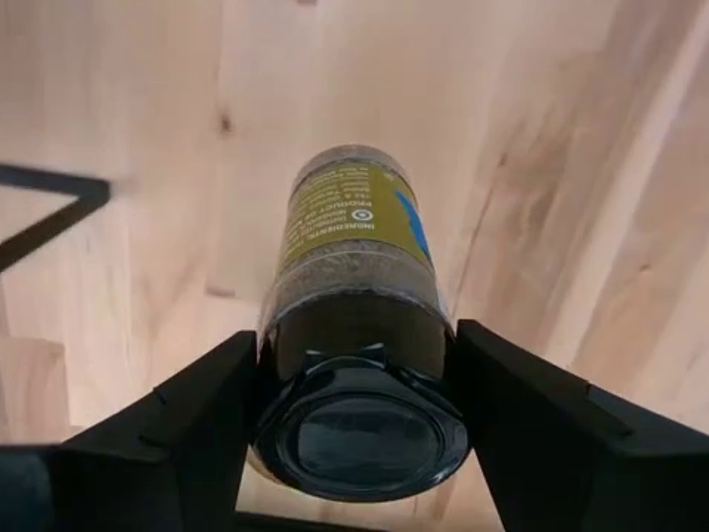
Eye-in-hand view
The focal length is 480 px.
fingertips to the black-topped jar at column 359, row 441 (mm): 25
